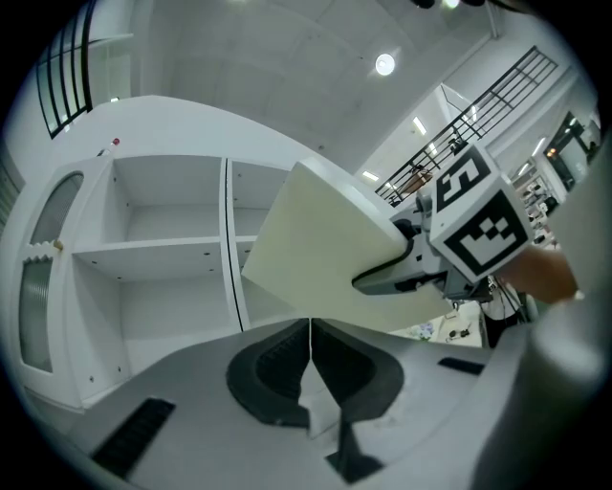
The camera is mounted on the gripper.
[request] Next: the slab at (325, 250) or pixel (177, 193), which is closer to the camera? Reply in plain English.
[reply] The nearer one is the slab at (325, 250).
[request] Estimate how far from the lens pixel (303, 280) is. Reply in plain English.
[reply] The depth is 219 mm.
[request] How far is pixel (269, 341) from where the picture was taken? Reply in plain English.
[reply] 67 mm, roughly.
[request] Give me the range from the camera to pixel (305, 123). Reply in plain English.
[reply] I'd say 3272 mm.
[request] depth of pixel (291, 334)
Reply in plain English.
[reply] 81 mm or so.
